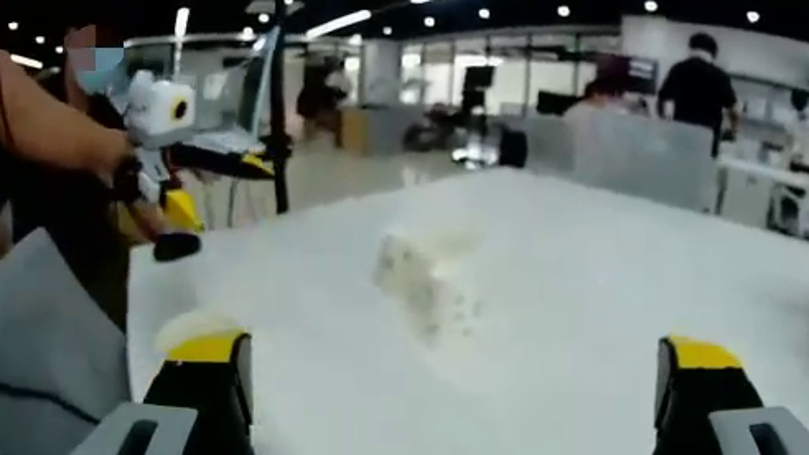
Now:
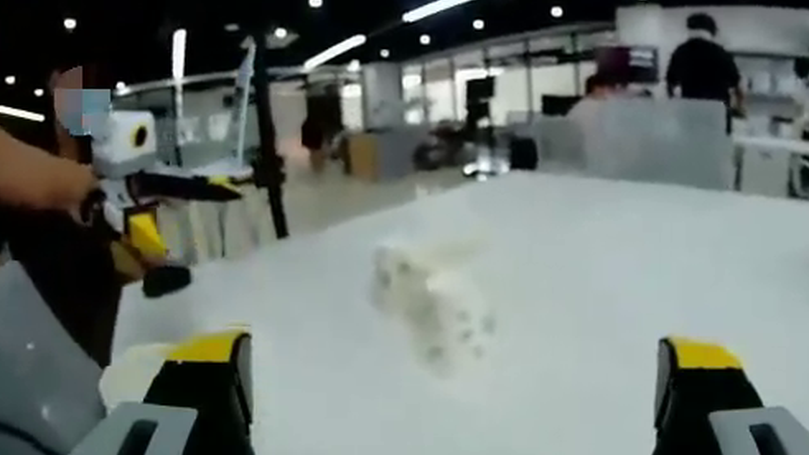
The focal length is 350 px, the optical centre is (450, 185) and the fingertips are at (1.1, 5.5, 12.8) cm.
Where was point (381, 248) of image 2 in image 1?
[387, 235]
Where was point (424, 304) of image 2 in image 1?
[427, 290]
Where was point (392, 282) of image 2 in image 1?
[395, 267]
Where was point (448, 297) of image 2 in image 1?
[448, 286]
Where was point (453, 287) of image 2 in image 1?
[452, 277]
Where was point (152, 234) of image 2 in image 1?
[188, 211]
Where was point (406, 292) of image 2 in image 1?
[407, 278]
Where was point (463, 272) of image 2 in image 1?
[462, 264]
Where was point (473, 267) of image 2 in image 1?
[471, 260]
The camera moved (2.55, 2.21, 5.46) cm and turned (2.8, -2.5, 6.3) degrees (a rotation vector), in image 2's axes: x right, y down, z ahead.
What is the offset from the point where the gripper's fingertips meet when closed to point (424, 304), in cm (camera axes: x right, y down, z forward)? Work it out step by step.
Same point in image 1: (427, 290)
Lens distortion: small
Corrected for the turn = (427, 290) rotated by (-2.8, 2.5, -6.3) degrees = (455, 310)
Parallax in x = 455 - 424 = 31 px
Pixels from centre = 455 - 450 = 5 px
Depth = (focal length * move right - pixels from centre * move ahead) / parallax = (350 * 2.55 - 5 * 5.46) / 31 = (892.5 - 27.3) / 31 = 865.2 / 31 = 27.9 cm
Right of the camera ≈ -2.2 cm
Down from the camera ≈ 9.9 cm
From the fingertips = (right, down, depth) - fingertips = (-2.2, 9.9, 27.9) - (1.1, 5.5, 12.8) = (-3.3, 4.4, 15.1) cm
Is that point where the fingertips would close? no
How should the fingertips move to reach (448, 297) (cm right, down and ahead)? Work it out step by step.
Same point in image 1: (448, 286)
Lens distortion: small
Corrected for the turn = (448, 286) rotated by (-2.8, 2.5, -6.3) degrees = (476, 304)
Parallax in x = 476 - 448 = 28 px
Pixels from centre = 476 - 450 = 26 px
Depth = (focal length * move right - pixels from centre * move ahead) / parallax = (350 * 2.55 - 26 * 5.46) / 28 = (892.5 - 141.96) / 28 = 750.54 / 28 = 26.8 cm
Right of the camera ≈ -0.2 cm
Down from the camera ≈ 8.9 cm
From the fingertips = (right, down, depth) - fingertips = (-0.2, 8.9, 26.8) - (1.1, 5.5, 12.8) = (-1.3, 3.4, 14.0) cm
Is that point where the fingertips would close? no
